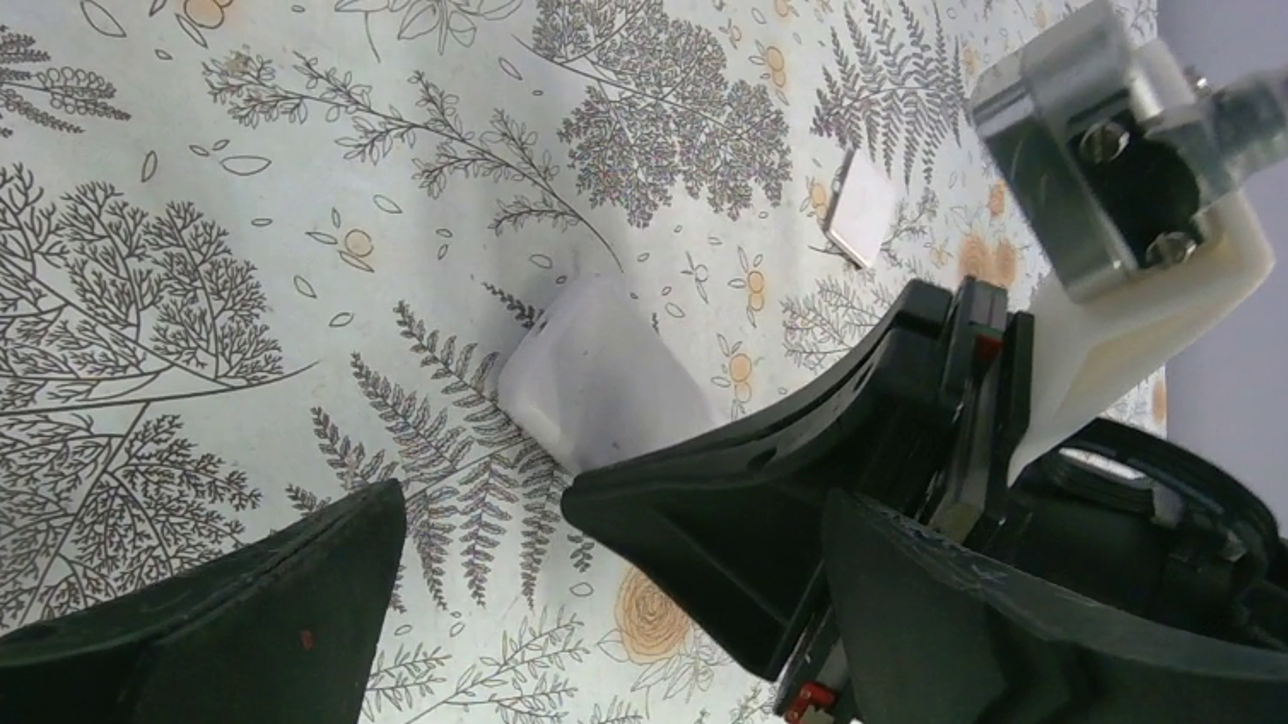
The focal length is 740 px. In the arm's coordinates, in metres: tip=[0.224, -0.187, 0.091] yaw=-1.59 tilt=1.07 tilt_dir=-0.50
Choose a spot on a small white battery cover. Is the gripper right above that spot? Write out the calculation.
Small white battery cover: at (865, 200)
Going straight down, the gripper lands at: (434, 486)
Gap right in the picture ≈ 0.211 m
Gap up in the picture ≈ 0.125 m
Picture right, in the arm's axes = (cos(yaw), sin(yaw)) = (cos(-1.59), sin(-1.59)) = (-0.019, -1.000)
Picture up, in the arm's axes = (-sin(yaw), cos(yaw)) = (1.000, -0.019)
Move = gap right × picture right + gap up × picture up = 0.211 × (-0.019, -1.000) + 0.125 × (1.000, -0.019) = (0.121, -0.213) m
Target = tip + move = (0.224, -0.187) + (0.121, -0.213) = (0.345, -0.400) m
Length of the move = √(0.121² + (-0.213)²) = 0.245 m
Lined up (within 0.02 m)? 0.245 ≥ 0.02, so no
